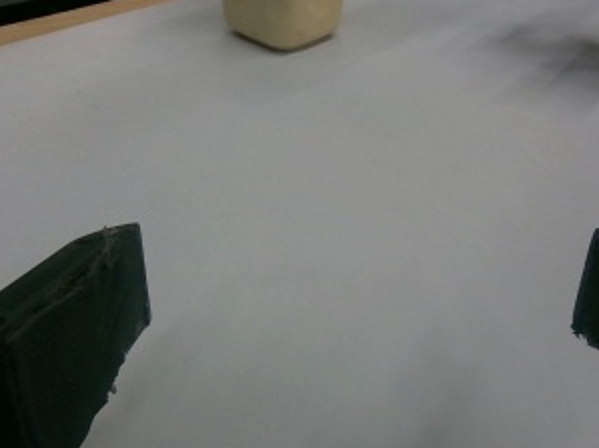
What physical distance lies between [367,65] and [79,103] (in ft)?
0.70

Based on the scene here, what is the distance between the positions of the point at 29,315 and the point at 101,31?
0.39 m

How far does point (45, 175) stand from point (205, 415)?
16.3cm

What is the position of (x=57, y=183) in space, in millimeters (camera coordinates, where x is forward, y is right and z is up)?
(231, -125, 21)

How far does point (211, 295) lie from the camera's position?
18.3 centimetres

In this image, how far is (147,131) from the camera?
0.27 meters

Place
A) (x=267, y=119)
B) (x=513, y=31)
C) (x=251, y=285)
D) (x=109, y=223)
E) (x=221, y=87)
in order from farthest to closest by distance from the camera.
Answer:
(x=513, y=31) > (x=221, y=87) > (x=267, y=119) > (x=109, y=223) > (x=251, y=285)

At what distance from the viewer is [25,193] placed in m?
0.23

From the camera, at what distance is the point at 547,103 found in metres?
0.31

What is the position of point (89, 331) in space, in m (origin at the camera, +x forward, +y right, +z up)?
(0.073, -0.035, -0.018)

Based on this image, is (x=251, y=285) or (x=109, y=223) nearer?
(x=251, y=285)

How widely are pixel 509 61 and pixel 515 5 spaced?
16.1cm

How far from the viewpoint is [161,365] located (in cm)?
15.9

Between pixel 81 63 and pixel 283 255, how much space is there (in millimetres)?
247

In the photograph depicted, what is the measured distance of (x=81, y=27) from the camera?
1.259 ft

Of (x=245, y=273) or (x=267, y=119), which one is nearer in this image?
(x=245, y=273)

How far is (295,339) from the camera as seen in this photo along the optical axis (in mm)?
168

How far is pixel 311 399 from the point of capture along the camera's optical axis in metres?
0.15

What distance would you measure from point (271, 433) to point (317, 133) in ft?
0.60

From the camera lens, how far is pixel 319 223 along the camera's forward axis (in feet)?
0.70

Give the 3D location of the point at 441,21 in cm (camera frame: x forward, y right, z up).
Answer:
(42.5, 14.2, 20.2)

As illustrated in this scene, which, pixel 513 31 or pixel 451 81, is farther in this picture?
pixel 513 31

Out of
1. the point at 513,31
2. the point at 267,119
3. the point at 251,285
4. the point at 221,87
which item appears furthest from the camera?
the point at 513,31
